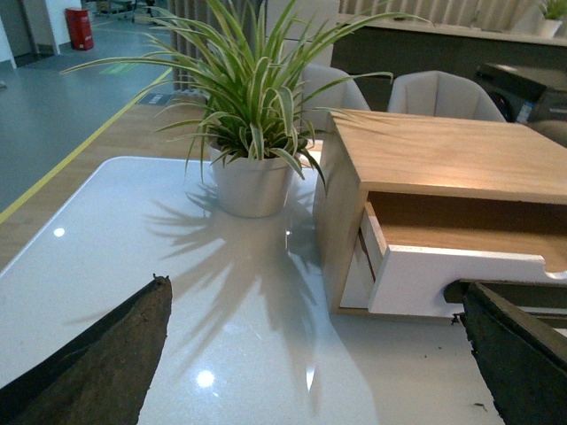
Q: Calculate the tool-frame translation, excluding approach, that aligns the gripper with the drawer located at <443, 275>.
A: 0.133 meters to the right and 0.131 meters down
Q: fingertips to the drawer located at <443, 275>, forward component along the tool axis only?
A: 0.166 meters
